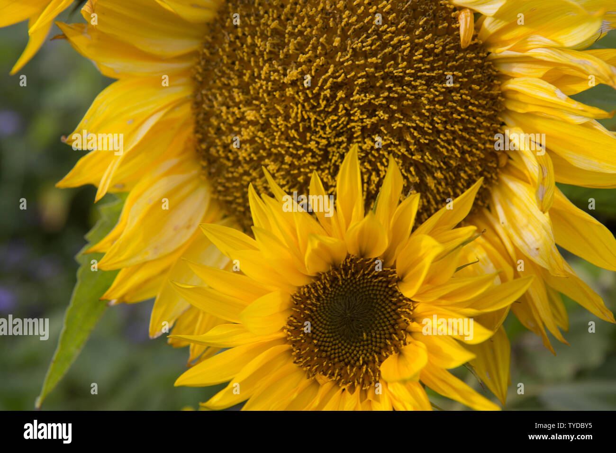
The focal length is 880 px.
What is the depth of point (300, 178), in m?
0.363
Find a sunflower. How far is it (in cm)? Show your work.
Location: (342, 303)
Edge pixels: (175, 334), (529, 278)
Size in pixels = sqrt((529 - 175)^2 + (334 - 278)^2) = 358 px
True size: about 13.7 cm
Distance = focal length * true size / size in pixels = 880 * 13.7 / 358 = 33.7 cm
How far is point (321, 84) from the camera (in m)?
0.348
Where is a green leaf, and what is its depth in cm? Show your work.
Location: (83, 301)
Edge pixels: (39, 407), (116, 196)
Size in pixels = sqrt((116 - 39)^2 + (407 - 196)^2) = 225 px
True size: about 9.6 cm
Distance = focal length * true size / size in pixels = 880 * 9.6 / 225 = 37.5 cm
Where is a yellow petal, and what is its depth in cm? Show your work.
Location: (227, 336)
Edge pixels: (170, 336), (283, 335)
Size in pixels = sqrt((283 - 170)^2 + (336 - 335)^2) = 113 px
True size: about 4.3 cm
Distance = focal length * true size / size in pixels = 880 * 4.3 / 113 = 33.5 cm
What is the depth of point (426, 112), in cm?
34.4
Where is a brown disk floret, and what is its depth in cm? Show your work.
Location: (348, 323)
Edge pixels: (309, 376), (388, 268)
Size in pixels = sqrt((388 - 309)^2 + (376 - 268)^2) = 134 px
True size: about 5.1 cm
Distance = focal length * true size / size in pixels = 880 * 5.1 / 134 = 33.5 cm
